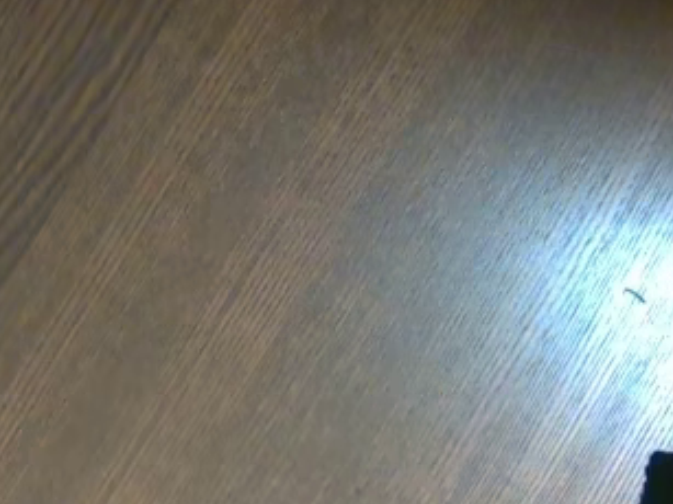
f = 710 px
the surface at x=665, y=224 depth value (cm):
30.4
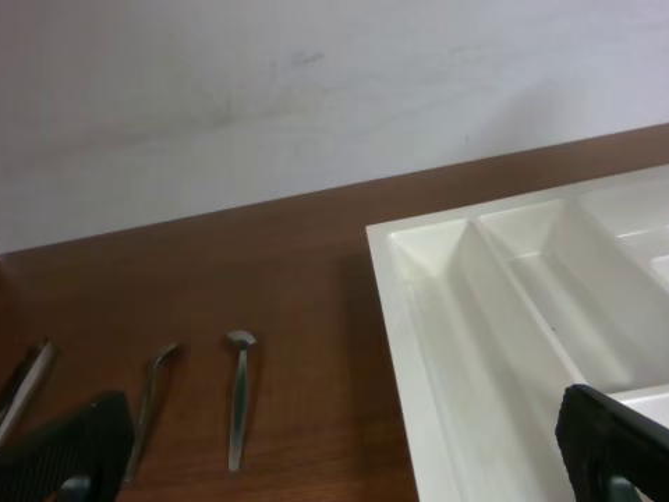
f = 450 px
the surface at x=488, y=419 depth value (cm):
28.0
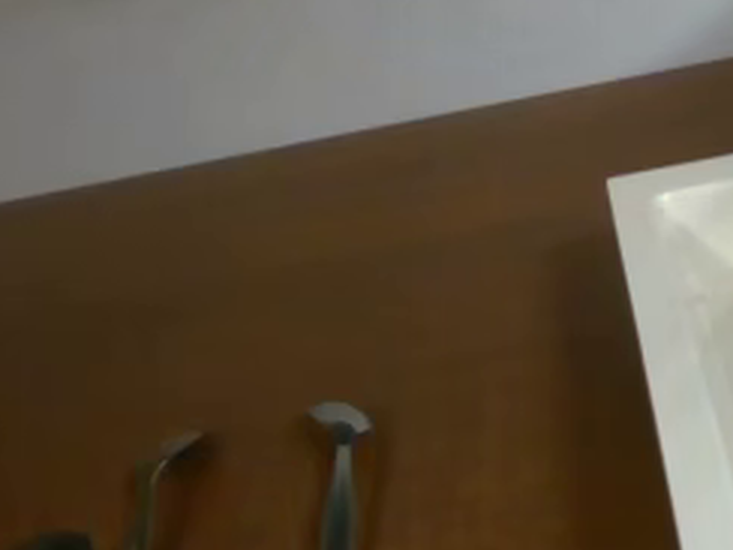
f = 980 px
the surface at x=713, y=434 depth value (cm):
27.6
